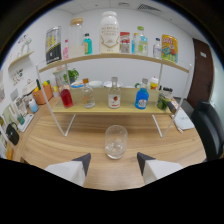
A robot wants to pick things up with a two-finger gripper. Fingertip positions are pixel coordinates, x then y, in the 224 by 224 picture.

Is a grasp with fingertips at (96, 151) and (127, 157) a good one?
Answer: No

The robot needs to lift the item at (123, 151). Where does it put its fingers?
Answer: [[102, 137], [130, 139]]

